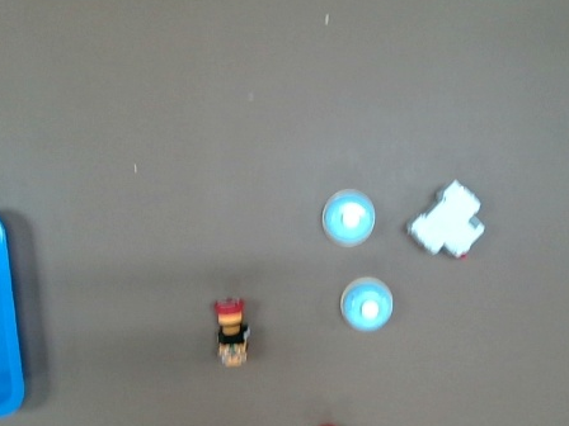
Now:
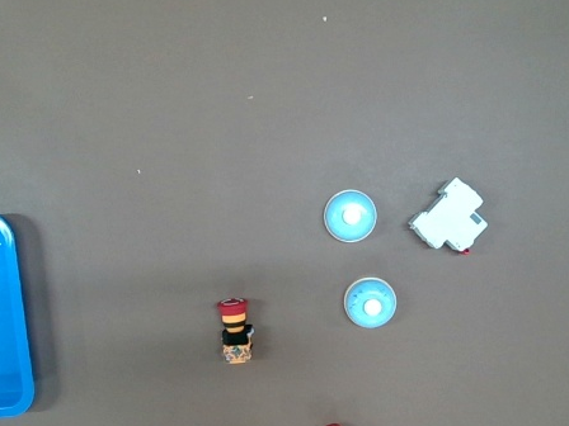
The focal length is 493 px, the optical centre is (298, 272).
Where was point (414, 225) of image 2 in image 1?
[412, 228]
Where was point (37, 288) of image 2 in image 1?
[29, 285]
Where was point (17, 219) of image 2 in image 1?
[8, 214]
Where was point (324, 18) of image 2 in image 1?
[326, 19]
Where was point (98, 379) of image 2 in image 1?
[90, 379]
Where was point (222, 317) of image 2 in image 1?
[218, 318]
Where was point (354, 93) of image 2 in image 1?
[355, 94]
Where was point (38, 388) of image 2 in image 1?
[28, 387]
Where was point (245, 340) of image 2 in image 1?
[241, 341]
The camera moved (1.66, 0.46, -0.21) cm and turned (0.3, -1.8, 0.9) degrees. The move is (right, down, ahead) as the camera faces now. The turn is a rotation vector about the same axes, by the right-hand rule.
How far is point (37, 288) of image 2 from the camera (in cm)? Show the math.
Same point in image 1: (29, 285)
Lens distortion: small
Without the rotation = (29, 285) rotated by (-0.3, 1.8, -0.9) degrees = (49, 291)
Parallax in x = 49 - 37 = 12 px
Pixels from centre = 49 - 298 = -249 px
Depth = (focal length * move right - pixels from centre * move ahead) / parallax = (493 * 1.66 - (-249) * (-0.21)) / 12 = (818.38 - 52.29) / 12 = 766.09 / 12 = 63.8 cm
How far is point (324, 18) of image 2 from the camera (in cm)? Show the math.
Same point in image 1: (326, 19)
Lens distortion: small
Without the rotation = (326, 19) rotated by (-0.3, 1.8, -0.9) degrees = (338, 21)
Parallax in x = 338 - 324 = 14 px
Pixels from centre = 338 - 298 = 40 px
Depth = (focal length * move right - pixels from centre * move ahead) / parallax = (493 * 1.66 - 40 * (-0.21)) / 14 = (818.38 - (-8.4)) / 14 = 826.78 / 14 = 59.1 cm
